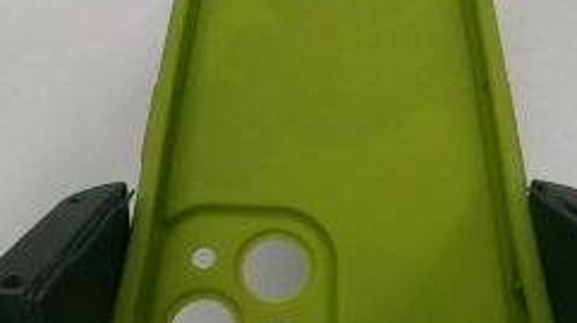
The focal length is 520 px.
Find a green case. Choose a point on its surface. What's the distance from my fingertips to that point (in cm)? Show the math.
Where the fingertips would meet: pixel (315, 216), depth ≈ 11.4 cm
Green case: pixel (331, 151), depth ≈ 9.9 cm
Forward = object depth - fingertip depth = 9.9 - 11.4 = -1.5 cm
Right of the fingertips ≈ 0.2 cm
Down from the fingertips ≈ -1.3 cm
Straight-line distance = √(forward² + right² + down²) = √((-1.5)² + 0.2² + (-1.3)²) = 2.0 cm
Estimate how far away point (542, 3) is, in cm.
24.3
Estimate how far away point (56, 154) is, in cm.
23.3
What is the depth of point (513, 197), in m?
0.089
